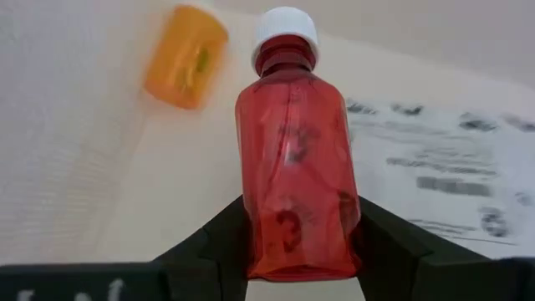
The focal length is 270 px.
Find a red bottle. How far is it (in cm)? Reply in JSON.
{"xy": [299, 189], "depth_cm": 7.2}
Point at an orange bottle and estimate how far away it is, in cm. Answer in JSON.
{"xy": [188, 53], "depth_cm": 20.2}
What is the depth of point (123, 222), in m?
0.187
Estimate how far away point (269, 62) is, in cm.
9.4
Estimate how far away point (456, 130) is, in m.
0.183
